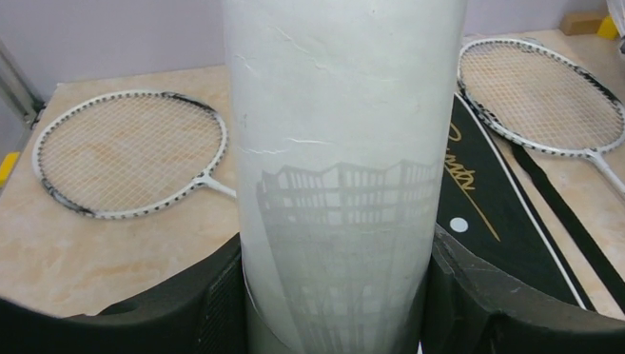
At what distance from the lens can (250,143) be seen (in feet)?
0.295

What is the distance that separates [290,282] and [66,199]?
438 mm

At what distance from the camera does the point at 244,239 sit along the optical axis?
102mm

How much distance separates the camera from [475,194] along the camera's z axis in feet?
1.316

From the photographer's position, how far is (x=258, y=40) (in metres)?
0.081

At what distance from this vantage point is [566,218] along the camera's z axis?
1.265ft

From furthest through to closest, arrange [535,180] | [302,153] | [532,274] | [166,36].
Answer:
[166,36]
[535,180]
[532,274]
[302,153]

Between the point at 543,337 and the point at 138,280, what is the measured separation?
0.389m

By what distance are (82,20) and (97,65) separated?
6.5cm

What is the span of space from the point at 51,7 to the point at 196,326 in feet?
1.960

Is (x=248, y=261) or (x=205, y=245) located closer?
(x=248, y=261)

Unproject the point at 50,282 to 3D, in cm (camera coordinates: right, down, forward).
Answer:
(-23.9, 9.6, 39.2)

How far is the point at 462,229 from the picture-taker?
0.378 metres

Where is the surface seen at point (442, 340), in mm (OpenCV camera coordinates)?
(30, 37, 91)

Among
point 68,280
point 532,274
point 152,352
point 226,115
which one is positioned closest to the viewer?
point 152,352

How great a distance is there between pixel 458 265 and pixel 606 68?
611mm

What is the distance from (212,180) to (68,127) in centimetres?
23.5

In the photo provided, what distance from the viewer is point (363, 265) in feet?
0.299

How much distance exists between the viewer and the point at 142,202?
1.463 ft

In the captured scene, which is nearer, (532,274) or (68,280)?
(532,274)

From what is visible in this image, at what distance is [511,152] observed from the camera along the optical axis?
450mm

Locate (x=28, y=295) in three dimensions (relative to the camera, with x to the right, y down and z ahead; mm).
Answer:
(-254, 106, 385)

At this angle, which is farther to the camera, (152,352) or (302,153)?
(302,153)
